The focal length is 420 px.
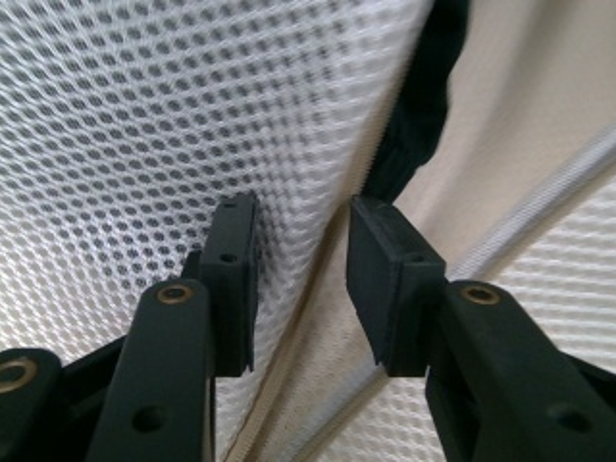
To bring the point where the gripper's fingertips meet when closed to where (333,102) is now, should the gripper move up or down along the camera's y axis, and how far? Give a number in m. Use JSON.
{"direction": "up", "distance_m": 0.033}

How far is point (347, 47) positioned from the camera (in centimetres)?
10.0

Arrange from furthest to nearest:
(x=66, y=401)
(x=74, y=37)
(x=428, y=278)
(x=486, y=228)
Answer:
(x=486, y=228) → (x=74, y=37) → (x=428, y=278) → (x=66, y=401)

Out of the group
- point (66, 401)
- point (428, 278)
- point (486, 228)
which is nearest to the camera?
point (66, 401)

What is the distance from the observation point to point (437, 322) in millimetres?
77

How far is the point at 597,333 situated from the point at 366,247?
0.099m

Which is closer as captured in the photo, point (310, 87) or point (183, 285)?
point (183, 285)

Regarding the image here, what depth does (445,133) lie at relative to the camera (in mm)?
143

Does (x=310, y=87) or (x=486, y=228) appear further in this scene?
(x=486, y=228)

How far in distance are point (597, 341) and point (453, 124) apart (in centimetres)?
8.5

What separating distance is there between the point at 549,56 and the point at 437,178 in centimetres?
6.4

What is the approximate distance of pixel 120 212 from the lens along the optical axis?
0.117m

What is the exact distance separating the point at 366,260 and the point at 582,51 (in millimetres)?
130

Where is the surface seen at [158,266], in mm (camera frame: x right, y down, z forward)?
(-44, 10, 119)

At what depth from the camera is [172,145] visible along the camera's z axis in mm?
113

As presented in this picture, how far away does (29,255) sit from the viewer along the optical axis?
121 millimetres

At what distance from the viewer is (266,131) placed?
0.359 ft

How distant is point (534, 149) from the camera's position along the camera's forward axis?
0.501 feet

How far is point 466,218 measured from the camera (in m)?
0.141

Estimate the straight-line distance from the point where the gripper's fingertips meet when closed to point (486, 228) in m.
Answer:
0.062

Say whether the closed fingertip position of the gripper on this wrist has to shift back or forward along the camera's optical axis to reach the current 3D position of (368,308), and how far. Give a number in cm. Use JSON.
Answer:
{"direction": "back", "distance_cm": 2.1}

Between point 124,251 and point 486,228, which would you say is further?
point 486,228

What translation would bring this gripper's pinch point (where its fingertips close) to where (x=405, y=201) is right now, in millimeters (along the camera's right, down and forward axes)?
(30, -12, 26)

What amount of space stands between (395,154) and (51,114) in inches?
3.81

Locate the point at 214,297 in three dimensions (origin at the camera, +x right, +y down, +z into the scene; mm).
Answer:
(-18, 13, 79)

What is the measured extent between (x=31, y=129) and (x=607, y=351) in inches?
7.35

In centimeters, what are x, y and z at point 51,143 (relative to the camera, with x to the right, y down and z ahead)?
(-7.1, -2.4, 10.9)
